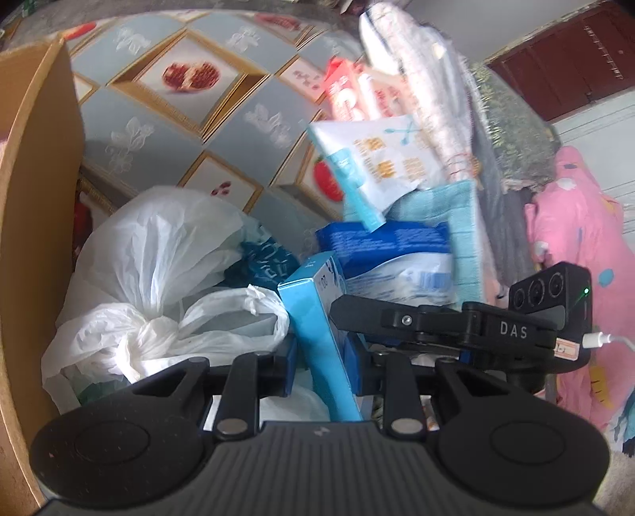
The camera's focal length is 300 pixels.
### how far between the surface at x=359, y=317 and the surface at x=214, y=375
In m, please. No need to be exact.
~0.07 m.

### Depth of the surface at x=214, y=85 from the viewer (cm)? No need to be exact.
~25 cm.

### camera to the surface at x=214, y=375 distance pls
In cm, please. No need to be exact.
~9 cm.

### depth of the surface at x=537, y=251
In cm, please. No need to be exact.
~48 cm.

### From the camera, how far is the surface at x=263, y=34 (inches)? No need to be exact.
~11 in.

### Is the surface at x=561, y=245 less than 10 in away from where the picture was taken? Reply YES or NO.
NO.

